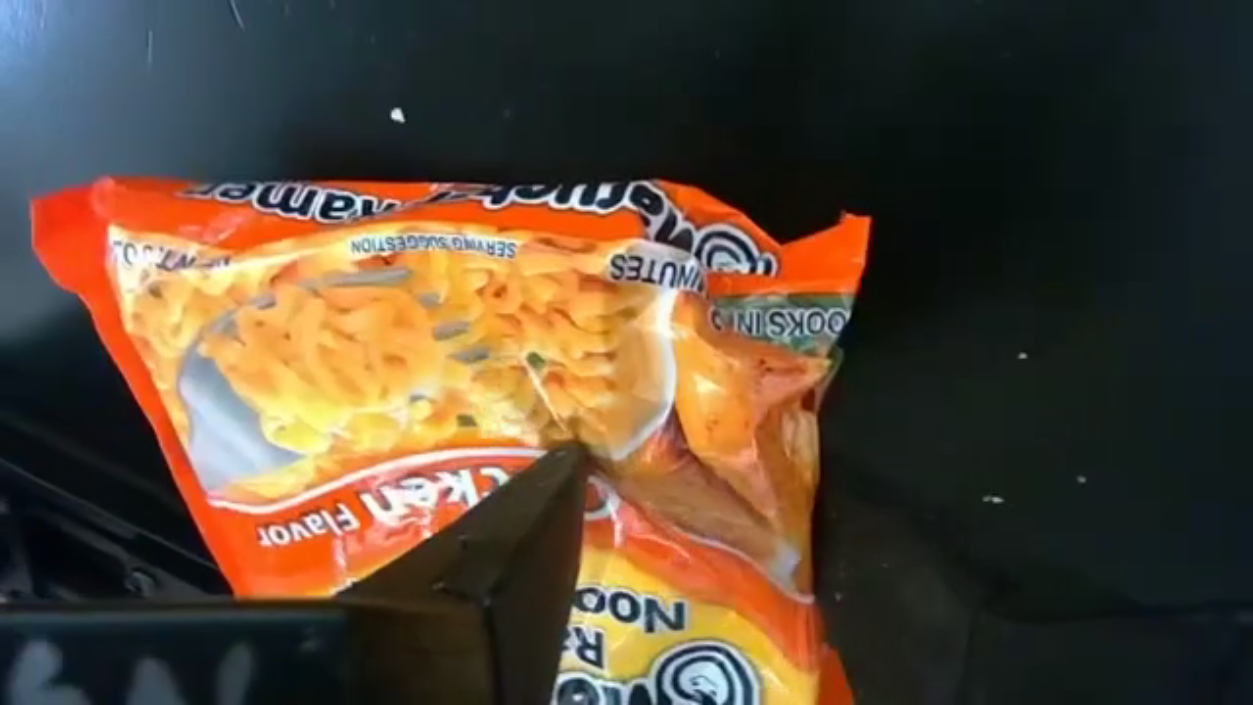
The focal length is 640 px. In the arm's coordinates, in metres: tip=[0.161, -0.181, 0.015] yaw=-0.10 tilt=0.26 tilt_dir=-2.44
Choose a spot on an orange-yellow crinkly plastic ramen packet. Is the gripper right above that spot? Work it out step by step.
Orange-yellow crinkly plastic ramen packet: pixel (490, 392)
Where the gripper would land: (690, 469)
Gap right in the image ≈ -0.032 m
Gap up in the image ≈ 0.017 m
Image right, in the arm's axes = (cos(yaw), sin(yaw)) = (cos(-0.10), sin(-0.10)) = (0.995, -0.100)
Image up, in the arm's axes = (-sin(yaw), cos(yaw)) = (0.100, 0.995)
Move = gap right × image right + gap up × image up = -0.032 × (0.995, -0.100) + 0.017 × (0.100, 0.995) = (-0.030, 0.020) m
New position = tip + move = (0.161, -0.181) + (-0.030, 0.020) = (0.131, -0.161) m
Length of the move = √((-0.030)² + 0.020²) = 0.036 m
Lined up (within 0.02 m)? 0.036 ≥ 0.02, so no
